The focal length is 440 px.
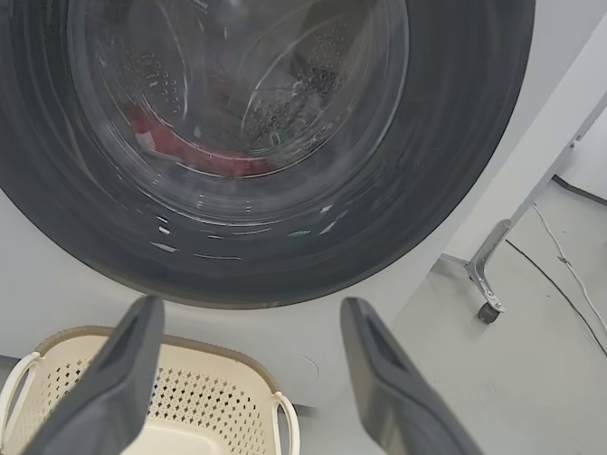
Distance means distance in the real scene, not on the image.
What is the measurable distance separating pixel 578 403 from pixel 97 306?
1.089 m

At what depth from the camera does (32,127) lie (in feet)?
1.170

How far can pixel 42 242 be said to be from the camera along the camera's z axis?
435mm

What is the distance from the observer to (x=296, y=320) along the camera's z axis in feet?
1.804

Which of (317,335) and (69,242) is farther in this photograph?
(317,335)

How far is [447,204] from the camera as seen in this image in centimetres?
43.9

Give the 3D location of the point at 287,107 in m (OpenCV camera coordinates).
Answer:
(-0.017, -0.123, 0.465)

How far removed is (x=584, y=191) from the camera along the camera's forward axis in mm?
3033

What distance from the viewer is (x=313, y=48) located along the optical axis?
1.427 ft

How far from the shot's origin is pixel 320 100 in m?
0.459

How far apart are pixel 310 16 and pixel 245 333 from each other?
1.185ft

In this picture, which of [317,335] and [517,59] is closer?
[517,59]

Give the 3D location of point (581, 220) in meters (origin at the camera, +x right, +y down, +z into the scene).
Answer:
(1.543, -0.034, 2.580)

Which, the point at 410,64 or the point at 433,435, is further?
the point at 410,64

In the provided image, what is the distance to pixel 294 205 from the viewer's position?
47.6 centimetres

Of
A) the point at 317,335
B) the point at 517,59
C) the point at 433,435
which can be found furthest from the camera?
the point at 317,335

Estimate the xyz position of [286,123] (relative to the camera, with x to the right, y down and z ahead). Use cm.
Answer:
(-1.9, -10.8, 47.3)

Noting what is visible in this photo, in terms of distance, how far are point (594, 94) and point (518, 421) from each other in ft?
2.422

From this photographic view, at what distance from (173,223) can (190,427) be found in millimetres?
298

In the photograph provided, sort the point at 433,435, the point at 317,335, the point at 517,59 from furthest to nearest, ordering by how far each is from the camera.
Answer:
the point at 317,335 → the point at 517,59 → the point at 433,435

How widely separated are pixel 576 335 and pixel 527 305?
15.6cm

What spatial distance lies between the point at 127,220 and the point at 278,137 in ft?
0.593

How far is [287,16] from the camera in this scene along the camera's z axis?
41.8cm
